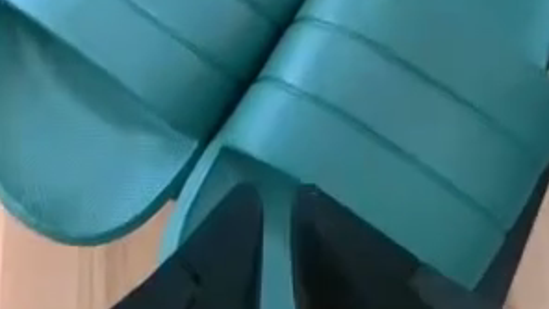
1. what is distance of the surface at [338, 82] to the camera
~193 mm
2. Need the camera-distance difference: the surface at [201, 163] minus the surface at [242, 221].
~127 mm
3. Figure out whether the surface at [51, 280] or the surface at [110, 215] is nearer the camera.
the surface at [110, 215]
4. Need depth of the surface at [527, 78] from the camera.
~200 mm
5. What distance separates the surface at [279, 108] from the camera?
~195 mm
